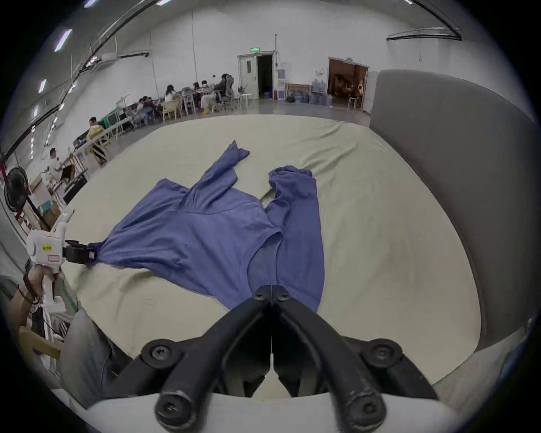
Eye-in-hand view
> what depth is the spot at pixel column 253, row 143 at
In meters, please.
0.644 m
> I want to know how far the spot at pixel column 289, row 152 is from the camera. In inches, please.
22.6 in
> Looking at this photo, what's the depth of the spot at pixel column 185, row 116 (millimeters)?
4100 mm
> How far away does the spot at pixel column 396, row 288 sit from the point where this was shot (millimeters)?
220 mm
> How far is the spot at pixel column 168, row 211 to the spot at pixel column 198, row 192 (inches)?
3.8 in
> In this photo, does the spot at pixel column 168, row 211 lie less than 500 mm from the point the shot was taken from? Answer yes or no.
yes
